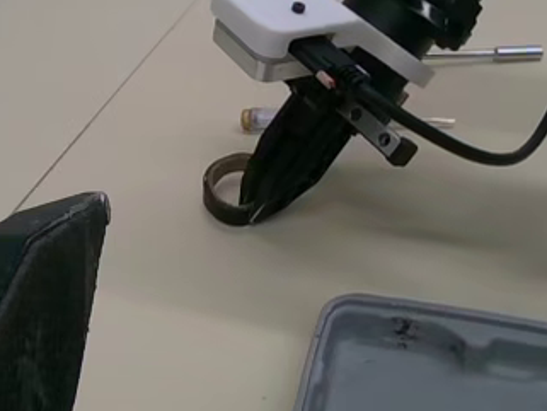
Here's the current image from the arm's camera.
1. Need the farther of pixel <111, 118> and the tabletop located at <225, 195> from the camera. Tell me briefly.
Pixel <111, 118>.
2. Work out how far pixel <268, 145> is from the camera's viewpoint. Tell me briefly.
33.0cm.
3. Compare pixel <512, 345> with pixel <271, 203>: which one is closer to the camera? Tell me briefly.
Pixel <512, 345> is nearer.
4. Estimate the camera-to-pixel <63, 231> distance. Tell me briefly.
8.4cm, roughly.
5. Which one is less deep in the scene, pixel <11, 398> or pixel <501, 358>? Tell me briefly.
The nearer one is pixel <11, 398>.
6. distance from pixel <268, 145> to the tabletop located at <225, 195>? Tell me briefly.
The distance is about 5.8cm.
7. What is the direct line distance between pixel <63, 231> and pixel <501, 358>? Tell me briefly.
That's roughly 22.6cm.
